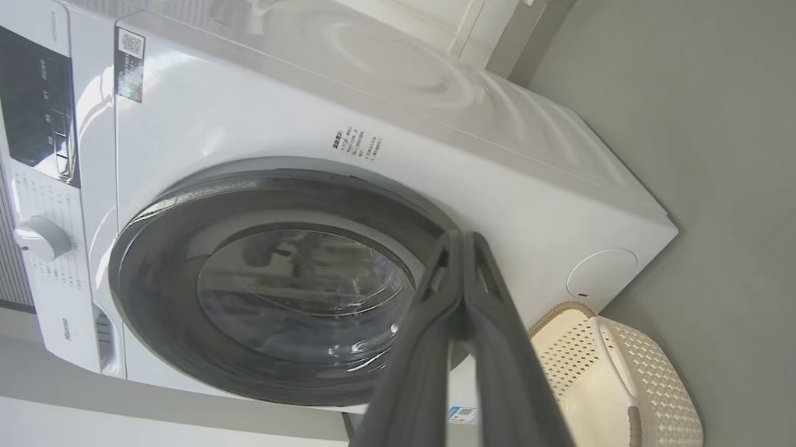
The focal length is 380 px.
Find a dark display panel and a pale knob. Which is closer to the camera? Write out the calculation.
Dark display panel: pixel (32, 104), depth ≈ 36.4 cm
Pale knob: pixel (42, 239), depth ≈ 43.4 cm
Compare the depths: 36.4 < 43.4
Closer: dark display panel
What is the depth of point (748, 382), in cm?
41.4
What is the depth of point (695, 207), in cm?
54.8
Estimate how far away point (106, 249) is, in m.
0.454
